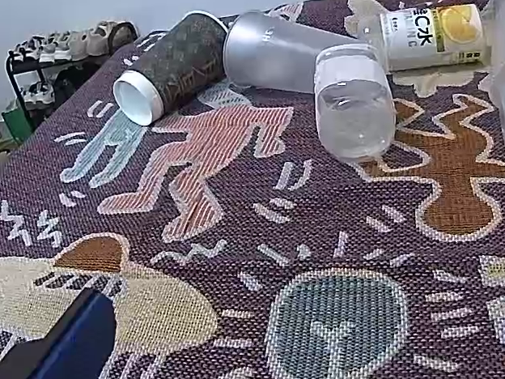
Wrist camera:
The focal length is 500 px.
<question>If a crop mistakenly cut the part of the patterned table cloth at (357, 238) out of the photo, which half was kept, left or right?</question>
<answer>Left</answer>
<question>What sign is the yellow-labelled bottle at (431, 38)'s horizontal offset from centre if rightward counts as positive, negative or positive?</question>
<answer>Positive</answer>
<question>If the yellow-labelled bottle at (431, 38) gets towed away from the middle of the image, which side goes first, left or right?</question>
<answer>Right</answer>
